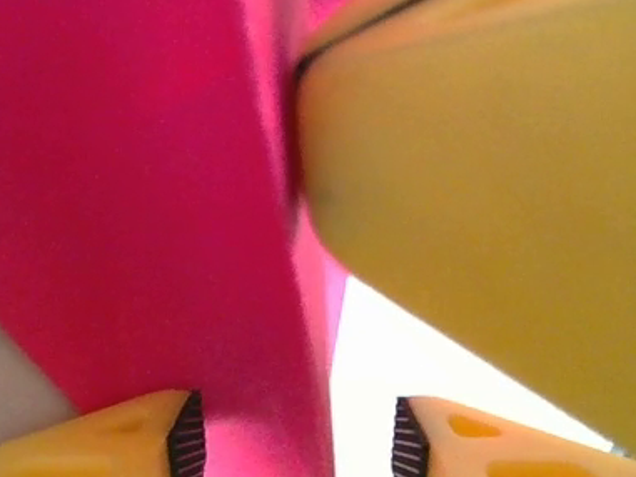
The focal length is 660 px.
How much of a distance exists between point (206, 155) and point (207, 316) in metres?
0.024

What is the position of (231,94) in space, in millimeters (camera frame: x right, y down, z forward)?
(-9, -15, 66)

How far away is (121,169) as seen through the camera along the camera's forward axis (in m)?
0.069

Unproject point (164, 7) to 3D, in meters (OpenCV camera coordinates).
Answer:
(-0.015, -0.022, 0.060)

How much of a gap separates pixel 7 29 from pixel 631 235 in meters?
0.055

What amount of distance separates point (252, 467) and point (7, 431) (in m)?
0.038

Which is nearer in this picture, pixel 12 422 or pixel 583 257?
pixel 583 257

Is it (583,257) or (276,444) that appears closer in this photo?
(583,257)

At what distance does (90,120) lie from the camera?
6.5cm

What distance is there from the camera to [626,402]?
0.142 feet

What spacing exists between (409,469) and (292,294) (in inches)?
1.15

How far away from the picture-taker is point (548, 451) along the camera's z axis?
0.076m

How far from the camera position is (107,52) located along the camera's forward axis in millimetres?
61

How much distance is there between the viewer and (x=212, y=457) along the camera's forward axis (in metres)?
0.103

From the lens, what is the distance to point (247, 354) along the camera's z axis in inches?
3.53

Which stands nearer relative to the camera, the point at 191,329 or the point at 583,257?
the point at 583,257

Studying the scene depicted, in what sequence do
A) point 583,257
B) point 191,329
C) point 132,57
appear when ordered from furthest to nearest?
point 191,329, point 132,57, point 583,257

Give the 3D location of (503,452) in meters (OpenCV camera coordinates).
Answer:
(0.020, 0.024, 0.075)

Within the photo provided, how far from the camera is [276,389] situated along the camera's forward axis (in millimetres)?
94

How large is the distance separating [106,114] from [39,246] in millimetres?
18

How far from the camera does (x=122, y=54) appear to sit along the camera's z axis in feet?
0.202

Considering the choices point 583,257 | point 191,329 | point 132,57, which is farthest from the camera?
point 191,329
